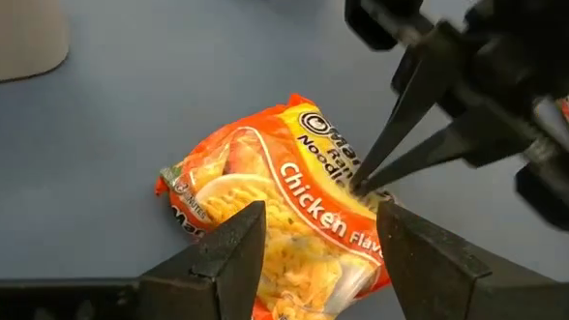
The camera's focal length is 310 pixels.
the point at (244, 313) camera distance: 79 millimeters.
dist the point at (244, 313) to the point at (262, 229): 26 millimeters.
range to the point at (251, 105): 227 millimeters.
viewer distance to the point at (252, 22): 270 millimeters.
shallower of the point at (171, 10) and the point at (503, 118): The point at (503, 118).
